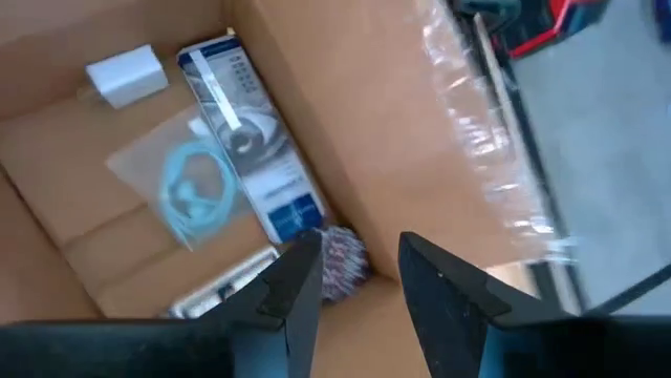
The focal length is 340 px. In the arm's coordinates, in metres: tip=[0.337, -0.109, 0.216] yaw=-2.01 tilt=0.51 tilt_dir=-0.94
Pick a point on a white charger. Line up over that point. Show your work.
White charger: at (127, 77)
Spot straight below the gripper: (290, 229)
Offset right in the image: about -0.120 m
Offset up in the image: about 0.106 m
Image right, in the arm's axes = (cos(yaw), sin(yaw)) = (cos(-2.01), sin(-2.01)) = (-0.425, -0.905)
Image up, in the arm's axes = (-sin(yaw), cos(yaw)) = (0.905, -0.425)
Move = offset right * image right + offset up * image up = -0.120 * (-0.425, -0.905) + 0.106 * (0.905, -0.425) = (0.147, 0.064) m
Target = tip + move = (0.337, -0.109) + (0.147, 0.064) = (0.484, -0.045) m
Length of the move = sqrt(0.147^2 + 0.064^2) = 0.160 m
Lined up already (within 0.02 m)? 0.160 >= 0.02, so no
